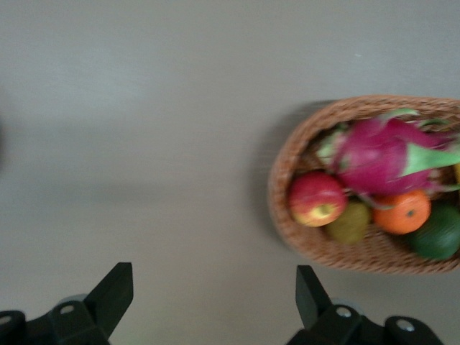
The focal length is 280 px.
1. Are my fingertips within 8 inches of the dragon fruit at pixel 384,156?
No
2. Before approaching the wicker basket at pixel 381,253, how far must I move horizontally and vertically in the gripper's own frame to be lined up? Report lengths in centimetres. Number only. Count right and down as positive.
23.3, 7.6
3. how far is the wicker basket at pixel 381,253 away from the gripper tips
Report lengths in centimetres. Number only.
34.6
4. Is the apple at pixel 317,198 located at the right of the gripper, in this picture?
Yes
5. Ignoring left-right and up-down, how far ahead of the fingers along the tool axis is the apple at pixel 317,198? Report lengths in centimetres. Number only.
19.9
